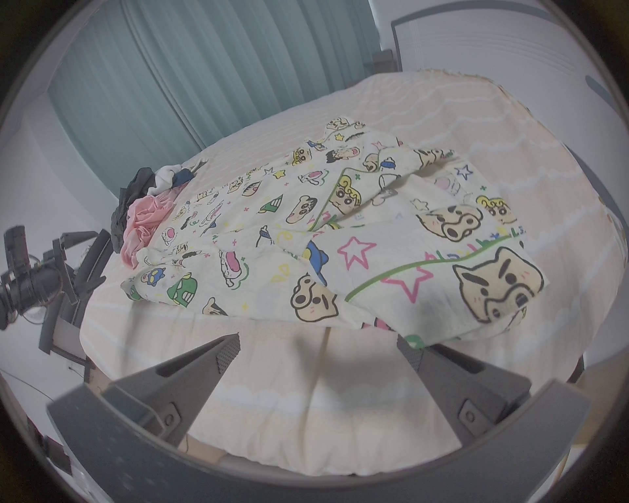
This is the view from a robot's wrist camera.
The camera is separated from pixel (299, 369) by 11.7cm.
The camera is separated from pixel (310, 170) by 27.2cm.
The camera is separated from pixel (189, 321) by 17.1cm.
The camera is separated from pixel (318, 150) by 29.9cm.
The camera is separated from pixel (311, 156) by 29.6cm.
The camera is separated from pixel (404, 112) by 29.8cm.
